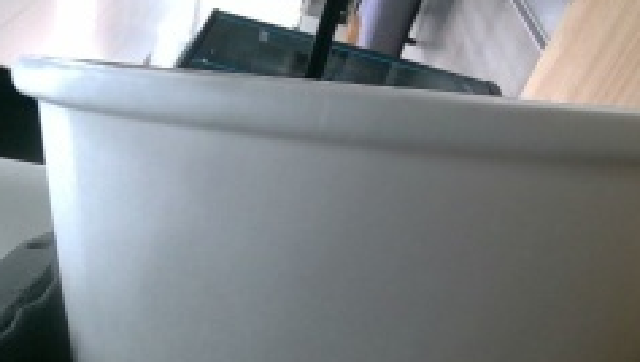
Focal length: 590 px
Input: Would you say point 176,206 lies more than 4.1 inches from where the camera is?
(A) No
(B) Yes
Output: (A) No
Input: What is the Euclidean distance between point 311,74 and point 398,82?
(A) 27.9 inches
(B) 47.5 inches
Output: (A) 27.9 inches
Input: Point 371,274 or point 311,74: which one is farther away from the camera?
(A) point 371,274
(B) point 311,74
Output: (B) point 311,74
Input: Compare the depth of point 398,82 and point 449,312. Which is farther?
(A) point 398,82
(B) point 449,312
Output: (A) point 398,82
